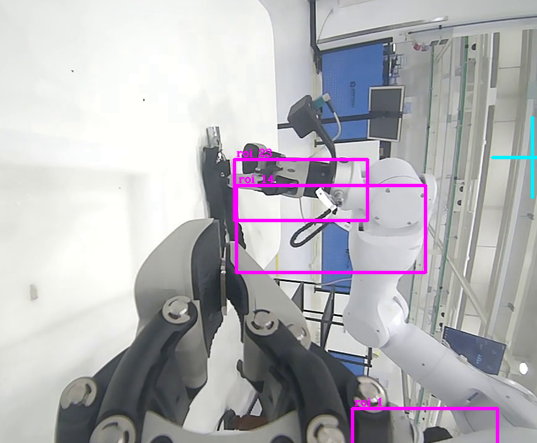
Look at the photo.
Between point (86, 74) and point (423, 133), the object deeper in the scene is point (423, 133).
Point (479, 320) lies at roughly 4.95 m from the camera.
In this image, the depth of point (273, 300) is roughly 0.10 m.
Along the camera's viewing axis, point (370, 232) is 0.47 m out.
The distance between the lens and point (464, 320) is 5.12 m.
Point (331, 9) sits 4.02 m from the camera.
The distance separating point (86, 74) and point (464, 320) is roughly 6.19 m.
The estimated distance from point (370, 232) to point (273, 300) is 0.40 m.
